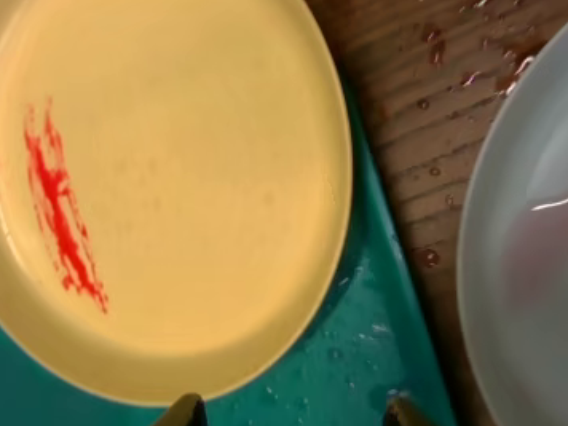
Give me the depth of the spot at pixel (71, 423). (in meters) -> 0.240 meters
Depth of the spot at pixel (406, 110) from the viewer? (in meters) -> 0.180 meters
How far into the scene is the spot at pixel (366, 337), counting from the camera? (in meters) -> 0.184 meters
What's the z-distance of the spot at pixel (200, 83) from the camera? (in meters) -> 0.201 meters
